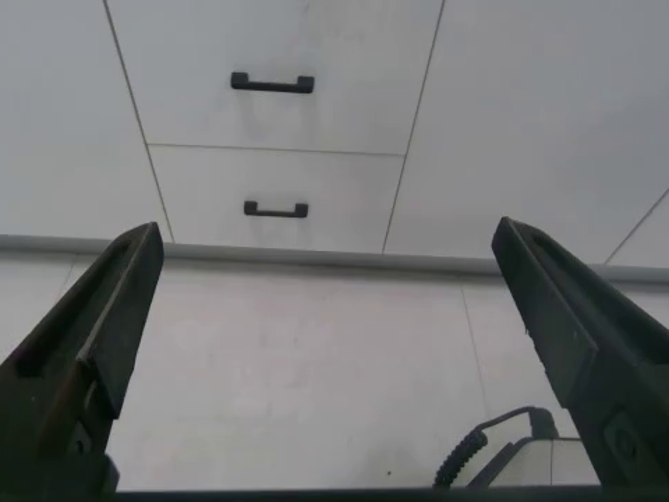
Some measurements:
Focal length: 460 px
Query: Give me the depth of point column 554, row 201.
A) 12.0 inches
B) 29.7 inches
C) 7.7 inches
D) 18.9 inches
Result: B
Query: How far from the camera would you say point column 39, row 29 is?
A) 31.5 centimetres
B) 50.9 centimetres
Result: B
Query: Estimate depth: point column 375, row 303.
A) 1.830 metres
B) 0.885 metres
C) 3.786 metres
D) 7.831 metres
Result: B
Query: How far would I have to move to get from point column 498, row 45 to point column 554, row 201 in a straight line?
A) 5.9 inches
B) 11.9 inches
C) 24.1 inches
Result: B
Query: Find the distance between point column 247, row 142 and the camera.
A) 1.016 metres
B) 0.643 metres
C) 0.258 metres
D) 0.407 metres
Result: B
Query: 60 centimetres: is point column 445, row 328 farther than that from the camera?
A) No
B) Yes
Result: B
